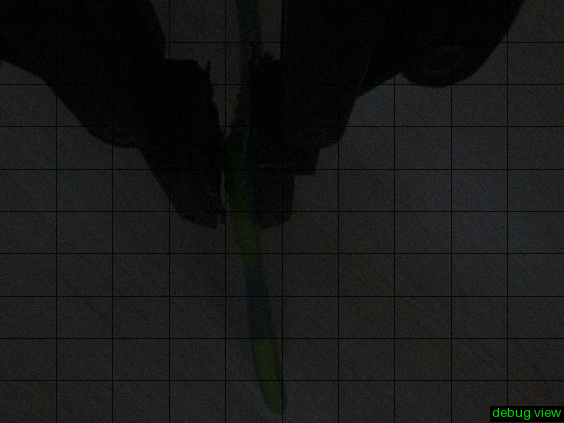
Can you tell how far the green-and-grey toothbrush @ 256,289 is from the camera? Somewhere near 0.109 meters.
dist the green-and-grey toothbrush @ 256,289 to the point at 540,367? It comes to 0.155 meters.
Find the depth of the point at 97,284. The point at 97,284 sits about 0.178 meters away.
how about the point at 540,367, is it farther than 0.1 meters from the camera yes
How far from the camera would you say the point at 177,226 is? Somewhere near 0.175 meters.
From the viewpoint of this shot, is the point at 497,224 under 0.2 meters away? yes
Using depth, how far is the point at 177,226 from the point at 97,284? ~0.047 meters
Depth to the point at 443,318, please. The point at 443,318 sits about 0.178 meters away.
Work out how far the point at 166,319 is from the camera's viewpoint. Approximately 0.179 meters.
